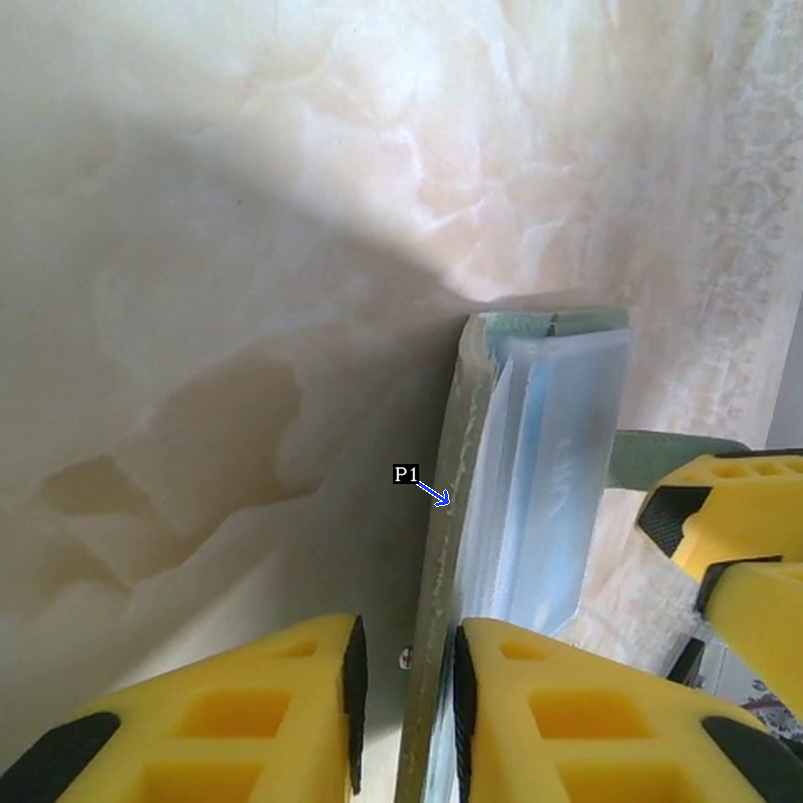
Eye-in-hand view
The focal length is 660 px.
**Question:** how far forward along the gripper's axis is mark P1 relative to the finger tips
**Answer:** 2 cm

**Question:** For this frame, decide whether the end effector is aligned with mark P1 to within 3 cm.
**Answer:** yep

